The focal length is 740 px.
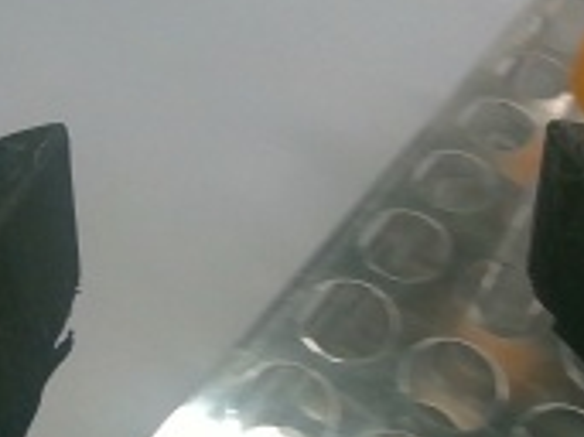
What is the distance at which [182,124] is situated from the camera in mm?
284

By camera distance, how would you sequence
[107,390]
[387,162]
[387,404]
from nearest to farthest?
[387,404]
[107,390]
[387,162]

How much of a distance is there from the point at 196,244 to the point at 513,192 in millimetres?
113

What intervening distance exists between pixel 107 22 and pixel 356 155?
5.07 inches

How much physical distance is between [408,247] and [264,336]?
38 mm

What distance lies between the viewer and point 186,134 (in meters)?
0.281

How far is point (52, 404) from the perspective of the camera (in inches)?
8.40

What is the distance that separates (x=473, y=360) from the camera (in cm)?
14.8

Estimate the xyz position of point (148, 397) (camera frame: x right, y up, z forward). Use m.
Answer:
(-0.042, -0.052, 0.217)

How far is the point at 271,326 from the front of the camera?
0.495ft

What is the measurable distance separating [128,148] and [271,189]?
57 mm

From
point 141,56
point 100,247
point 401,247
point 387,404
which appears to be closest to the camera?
point 387,404

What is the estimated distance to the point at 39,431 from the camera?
0.209m

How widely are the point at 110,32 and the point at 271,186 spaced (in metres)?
0.110

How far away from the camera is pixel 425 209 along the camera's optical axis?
0.562 feet

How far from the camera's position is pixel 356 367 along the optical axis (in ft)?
0.480

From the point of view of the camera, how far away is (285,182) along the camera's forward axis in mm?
269

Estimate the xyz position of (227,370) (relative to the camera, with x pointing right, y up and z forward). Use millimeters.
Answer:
(-13, -29, 145)

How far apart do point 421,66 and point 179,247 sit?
13.3cm

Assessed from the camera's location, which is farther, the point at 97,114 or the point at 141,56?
the point at 141,56

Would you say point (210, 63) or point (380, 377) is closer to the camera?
point (380, 377)

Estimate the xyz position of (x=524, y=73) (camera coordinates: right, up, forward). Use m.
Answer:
(0.063, 0.040, 0.205)
